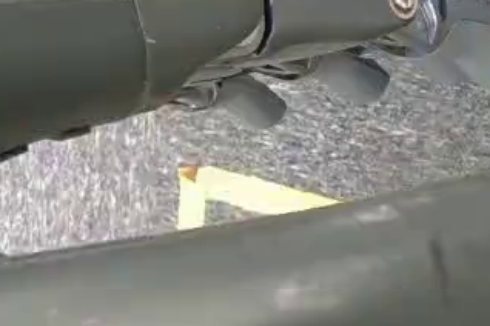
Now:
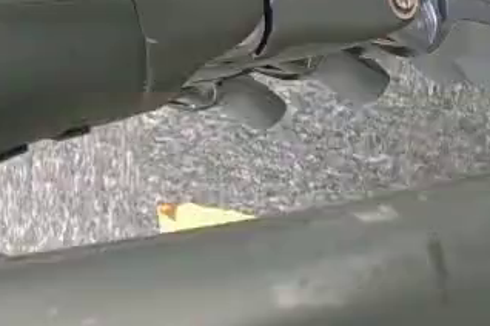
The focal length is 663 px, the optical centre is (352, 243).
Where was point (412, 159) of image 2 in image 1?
[437, 134]
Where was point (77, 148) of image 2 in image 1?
hidden
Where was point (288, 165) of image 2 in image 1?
[311, 133]
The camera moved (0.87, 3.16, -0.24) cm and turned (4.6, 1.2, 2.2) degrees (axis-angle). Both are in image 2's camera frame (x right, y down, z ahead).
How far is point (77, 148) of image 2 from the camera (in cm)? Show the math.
Same point in image 1: hidden, so can't triangulate
Estimated depth ≈ 99.4 cm
